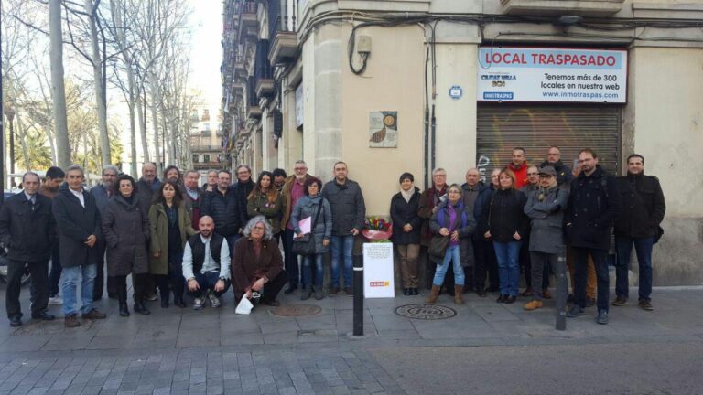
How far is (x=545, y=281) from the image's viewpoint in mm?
8164

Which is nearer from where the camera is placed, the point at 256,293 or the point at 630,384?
the point at 630,384

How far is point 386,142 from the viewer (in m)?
8.70

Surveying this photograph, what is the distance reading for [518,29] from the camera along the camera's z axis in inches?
348

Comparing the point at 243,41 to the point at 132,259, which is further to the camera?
the point at 243,41

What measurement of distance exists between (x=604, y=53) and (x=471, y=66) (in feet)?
7.74

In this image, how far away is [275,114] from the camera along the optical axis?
14.2 metres

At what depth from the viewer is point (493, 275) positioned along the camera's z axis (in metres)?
8.47

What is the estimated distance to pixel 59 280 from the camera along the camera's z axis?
320 inches

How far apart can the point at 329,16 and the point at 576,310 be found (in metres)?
5.63

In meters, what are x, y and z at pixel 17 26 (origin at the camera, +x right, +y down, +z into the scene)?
(-14.95, -7.69, 24.50)

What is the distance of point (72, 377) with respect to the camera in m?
5.04

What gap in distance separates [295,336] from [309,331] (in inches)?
8.7

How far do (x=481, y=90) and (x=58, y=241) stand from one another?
673 centimetres

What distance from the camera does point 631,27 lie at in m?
8.97

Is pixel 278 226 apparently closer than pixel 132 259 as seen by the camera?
No

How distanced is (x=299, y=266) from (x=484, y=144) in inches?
151

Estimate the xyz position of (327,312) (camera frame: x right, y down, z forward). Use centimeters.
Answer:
(-33, 154, 734)

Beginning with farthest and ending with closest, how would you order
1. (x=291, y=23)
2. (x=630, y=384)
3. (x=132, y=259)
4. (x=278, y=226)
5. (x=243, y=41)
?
(x=243, y=41) > (x=291, y=23) > (x=278, y=226) > (x=132, y=259) > (x=630, y=384)

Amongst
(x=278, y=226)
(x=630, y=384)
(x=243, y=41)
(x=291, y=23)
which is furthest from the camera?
(x=243, y=41)

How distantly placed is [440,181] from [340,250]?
1828mm

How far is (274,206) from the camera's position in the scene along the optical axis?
8.21 metres

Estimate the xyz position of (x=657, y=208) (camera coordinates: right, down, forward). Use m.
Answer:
(4.12, 0.14, 7.36)
